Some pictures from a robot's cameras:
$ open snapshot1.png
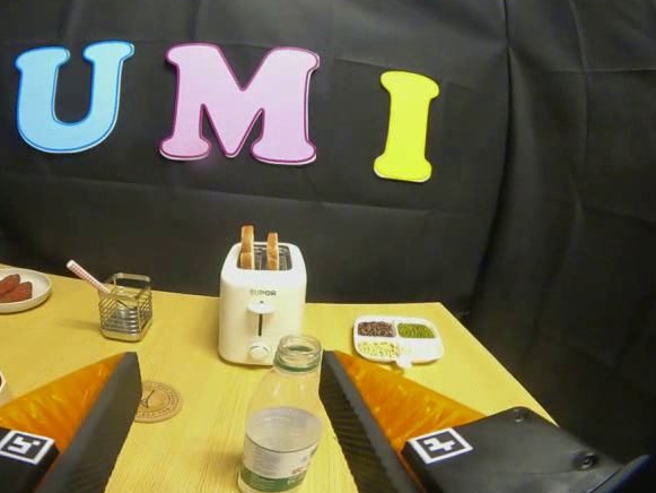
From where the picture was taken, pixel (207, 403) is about 41 centimeters away.
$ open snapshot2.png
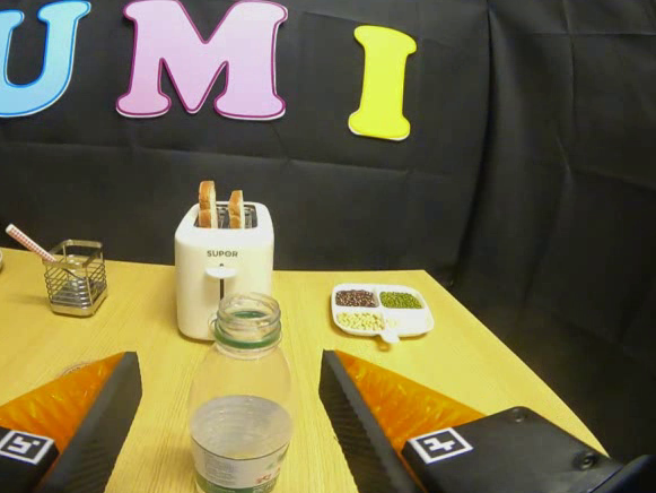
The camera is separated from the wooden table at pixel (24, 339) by 34 centimeters.
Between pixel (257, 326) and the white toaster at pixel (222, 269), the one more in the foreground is pixel (257, 326).
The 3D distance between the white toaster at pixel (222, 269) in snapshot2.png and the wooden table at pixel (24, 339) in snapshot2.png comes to 29 centimeters.
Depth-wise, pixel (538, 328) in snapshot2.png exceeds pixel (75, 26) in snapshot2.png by 39 centimeters.
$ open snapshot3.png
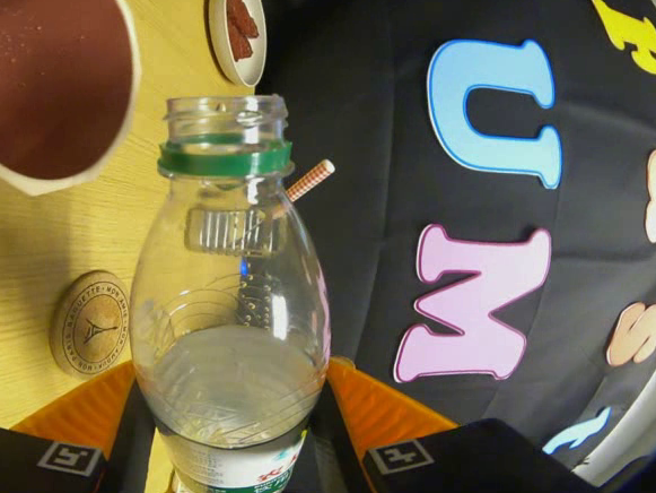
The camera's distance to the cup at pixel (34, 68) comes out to 9 centimeters.
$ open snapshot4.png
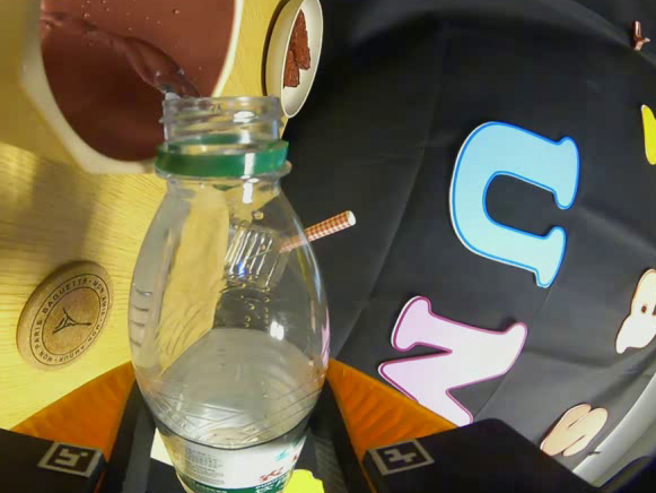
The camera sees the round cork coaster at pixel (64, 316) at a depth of 19 centimeters.
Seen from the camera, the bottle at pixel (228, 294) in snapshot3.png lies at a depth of 9 centimeters.
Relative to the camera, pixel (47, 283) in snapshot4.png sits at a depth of 17 centimeters.
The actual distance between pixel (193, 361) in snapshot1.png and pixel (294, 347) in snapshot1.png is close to 34 centimeters.
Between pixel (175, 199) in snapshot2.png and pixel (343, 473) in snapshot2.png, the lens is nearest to pixel (343, 473) in snapshot2.png.
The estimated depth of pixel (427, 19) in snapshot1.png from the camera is 79 centimeters.
